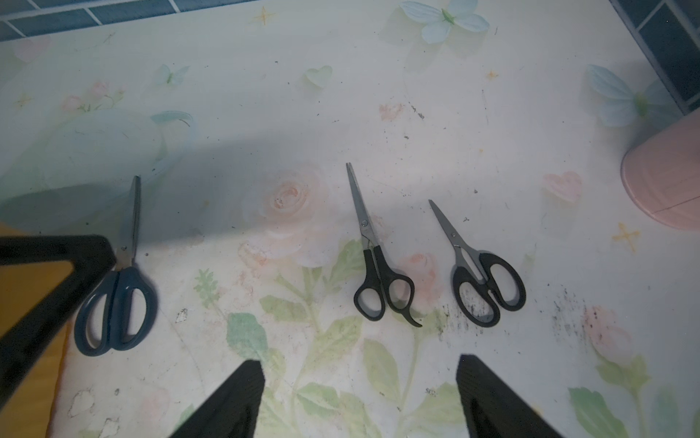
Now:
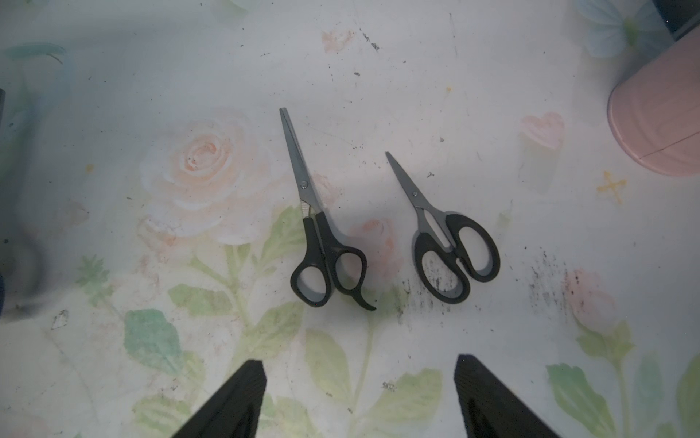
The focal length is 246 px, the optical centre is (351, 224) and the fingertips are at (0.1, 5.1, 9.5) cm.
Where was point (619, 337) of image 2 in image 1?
[636, 369]
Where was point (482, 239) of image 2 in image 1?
[510, 275]
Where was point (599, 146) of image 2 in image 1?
[613, 201]
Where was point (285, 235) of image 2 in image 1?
[349, 262]
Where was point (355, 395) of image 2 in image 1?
[403, 397]
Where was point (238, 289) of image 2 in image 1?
[312, 302]
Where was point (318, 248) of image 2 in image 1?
[375, 274]
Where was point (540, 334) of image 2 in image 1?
[562, 360]
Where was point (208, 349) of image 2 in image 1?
[288, 348]
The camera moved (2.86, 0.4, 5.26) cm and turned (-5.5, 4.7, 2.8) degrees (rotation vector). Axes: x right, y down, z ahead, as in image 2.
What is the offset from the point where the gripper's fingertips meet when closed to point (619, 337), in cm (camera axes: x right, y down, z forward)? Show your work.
Match in image 1: (636, 369)
Lens distortion: small
Corrected for the turn = (636, 369) rotated by (5.5, -4.7, -2.8) degrees = (587, 317)
Disparity in x = 587 - 619 = -32 px
Pixels from centre = 587 - 351 = 236 px
Depth = (focal length * move right - pixels from centre * move ahead) / disparity = (246 * 2.86 - 236 * 5.26) / (-32) = (703.56 - 1241.36) / (-32) = -537.8 / (-32) = 16.8 cm
Right of the camera: about 18.4 cm
Down from the camera: about 7.1 cm
From the fingertips = (right, down, depth) - fingertips = (18.4, 7.1, 16.8) - (0.1, 5.1, 9.5) = (18.3, 2.0, 7.3) cm
Would the fingertips close on that exact spot? no
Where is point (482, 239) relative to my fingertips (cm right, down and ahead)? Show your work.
Match in image 1: (510, 275)
Lens distortion: small
Corrected for the turn = (510, 275) rotated by (5.5, -4.7, -2.8) degrees = (482, 242)
Disparity in y = 242 - 239 = 3 px, too small to triangulate
Estimated depth: about 18.5 cm
Right of the camera = (x - centre x) * depth / focal length = (482 - 351) * 18.5 / 246 = 9.9 cm
Down from the camera = (y - centre y) * depth / focal length = (239 - 224) * 18.5 / 246 = 1.1 cm
From the fingertips = (right, down, depth) - fingertips = (9.9, 1.1, 18.5) - (0.1, 5.1, 9.5) = (9.8, -4.0, 9.0) cm
Would the fingertips close on that exact spot? no
